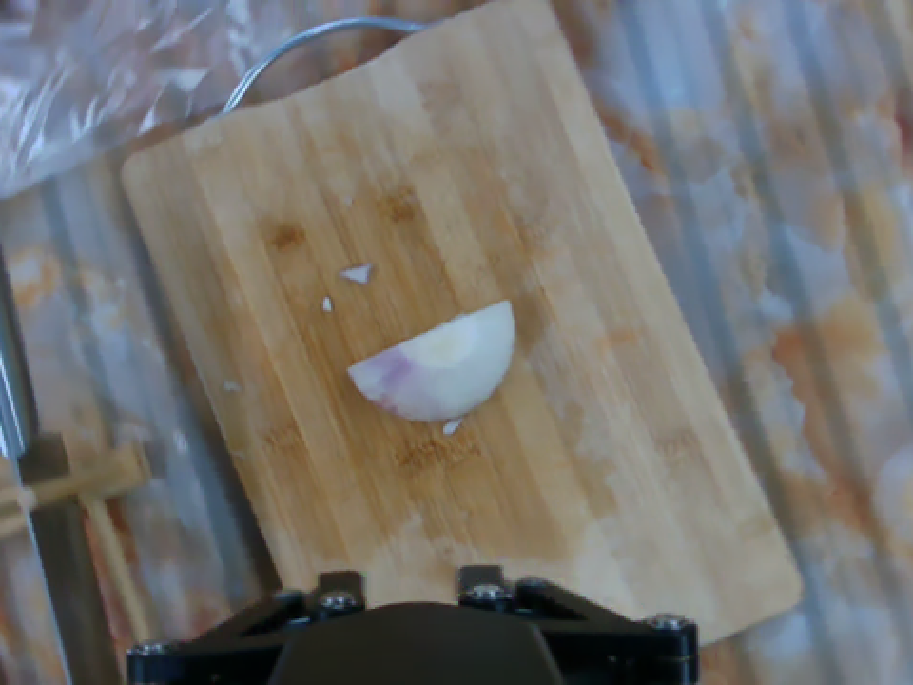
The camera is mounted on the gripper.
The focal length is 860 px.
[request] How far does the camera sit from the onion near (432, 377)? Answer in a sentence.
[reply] The onion near (432, 377) appears at a camera distance of 39.9 centimeters.
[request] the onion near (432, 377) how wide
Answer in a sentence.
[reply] The width of the onion near (432, 377) is 4.5 centimeters.
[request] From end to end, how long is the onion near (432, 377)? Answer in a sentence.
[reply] Measured along its longest side, the onion near (432, 377) is about 7.3 centimeters.
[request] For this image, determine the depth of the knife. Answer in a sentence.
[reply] The knife has a depth from the camera of 38.1 centimeters.
